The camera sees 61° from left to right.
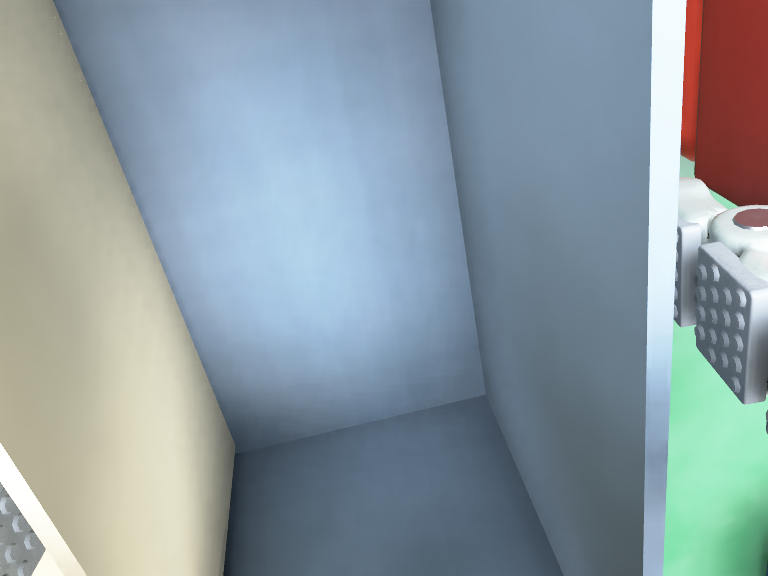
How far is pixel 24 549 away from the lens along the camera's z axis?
107 mm

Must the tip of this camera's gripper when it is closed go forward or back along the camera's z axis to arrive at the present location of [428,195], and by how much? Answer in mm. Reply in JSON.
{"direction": "forward", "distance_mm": 28}

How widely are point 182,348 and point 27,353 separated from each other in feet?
0.255

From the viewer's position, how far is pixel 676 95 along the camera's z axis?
0.061 metres

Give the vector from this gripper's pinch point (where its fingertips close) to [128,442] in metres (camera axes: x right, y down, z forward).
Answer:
(-0.048, 0.032, -0.022)

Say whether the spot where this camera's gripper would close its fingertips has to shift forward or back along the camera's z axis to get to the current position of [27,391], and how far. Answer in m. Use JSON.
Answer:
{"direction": "back", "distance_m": 0.053}

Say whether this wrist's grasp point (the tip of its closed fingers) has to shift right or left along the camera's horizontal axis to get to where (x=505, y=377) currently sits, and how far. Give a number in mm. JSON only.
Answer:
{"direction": "right", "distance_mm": 34}

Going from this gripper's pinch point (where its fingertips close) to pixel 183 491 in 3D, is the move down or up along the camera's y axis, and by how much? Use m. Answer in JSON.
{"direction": "down", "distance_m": 0.049}

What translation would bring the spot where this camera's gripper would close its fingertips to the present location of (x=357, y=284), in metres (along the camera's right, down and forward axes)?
(-0.006, 0.001, 0.038)

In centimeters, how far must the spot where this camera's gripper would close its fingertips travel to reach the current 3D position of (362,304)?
4.2

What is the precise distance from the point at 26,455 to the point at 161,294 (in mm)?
80

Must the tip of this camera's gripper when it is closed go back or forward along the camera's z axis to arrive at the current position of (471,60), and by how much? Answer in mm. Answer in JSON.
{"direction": "back", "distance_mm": 23}

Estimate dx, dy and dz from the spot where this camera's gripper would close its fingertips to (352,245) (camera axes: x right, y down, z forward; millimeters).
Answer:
(-7, -10, 32)

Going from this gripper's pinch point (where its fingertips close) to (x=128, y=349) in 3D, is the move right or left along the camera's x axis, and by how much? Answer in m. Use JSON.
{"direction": "left", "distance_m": 0.052}

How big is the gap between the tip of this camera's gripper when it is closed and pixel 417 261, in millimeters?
39

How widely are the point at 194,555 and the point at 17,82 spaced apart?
105 millimetres

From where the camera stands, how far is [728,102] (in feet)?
0.428

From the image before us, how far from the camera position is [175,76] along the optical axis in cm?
15.5

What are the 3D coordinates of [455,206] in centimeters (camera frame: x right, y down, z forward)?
(2.0, -2.2, 18.0)

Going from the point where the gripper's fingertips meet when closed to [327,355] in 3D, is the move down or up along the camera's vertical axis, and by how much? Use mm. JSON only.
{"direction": "down", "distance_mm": 22}
